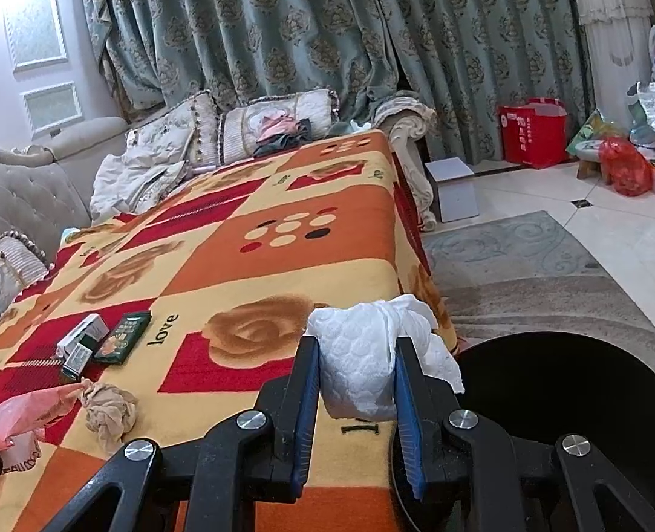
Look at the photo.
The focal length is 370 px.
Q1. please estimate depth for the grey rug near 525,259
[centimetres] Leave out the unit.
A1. 113.3

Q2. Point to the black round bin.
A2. 574,404

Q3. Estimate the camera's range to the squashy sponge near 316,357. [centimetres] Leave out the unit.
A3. not in this picture

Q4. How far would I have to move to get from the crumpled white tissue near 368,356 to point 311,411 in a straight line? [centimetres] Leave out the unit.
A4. 3.7

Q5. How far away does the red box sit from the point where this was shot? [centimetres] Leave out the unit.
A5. 171.3

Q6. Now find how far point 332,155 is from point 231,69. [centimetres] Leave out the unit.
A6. 136.1

